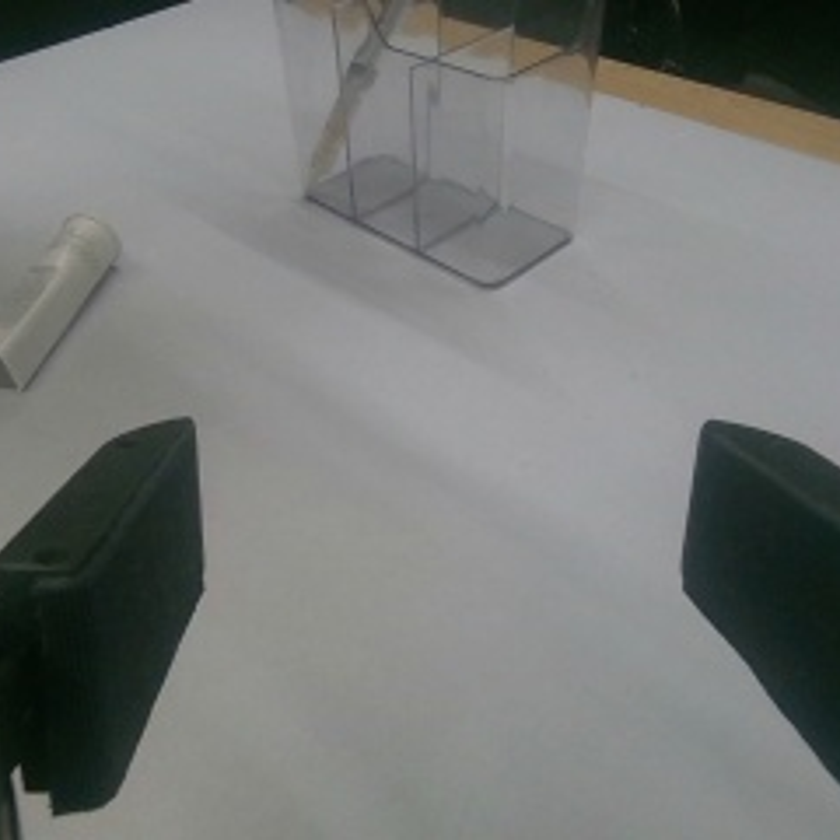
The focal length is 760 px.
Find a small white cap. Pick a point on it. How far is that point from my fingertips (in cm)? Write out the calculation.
Where the fingertips would meet: at (420, 464), depth ≈ 11.2 cm
Small white cap: at (43, 302), depth ≈ 29.4 cm
Forward = object depth − fingertip depth = 29.4 − 11.2 = 18.2 cm
Right of the fingertips ≈ -13.2 cm
Down from the fingertips ≈ -5.2 cm
Total distance = √(forward² + right² + down²) = √(18.2² + (-13.2)² + (-5.2)²) = 23.1 cm
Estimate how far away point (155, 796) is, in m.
0.178
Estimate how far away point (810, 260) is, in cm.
31.7
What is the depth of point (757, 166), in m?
0.376
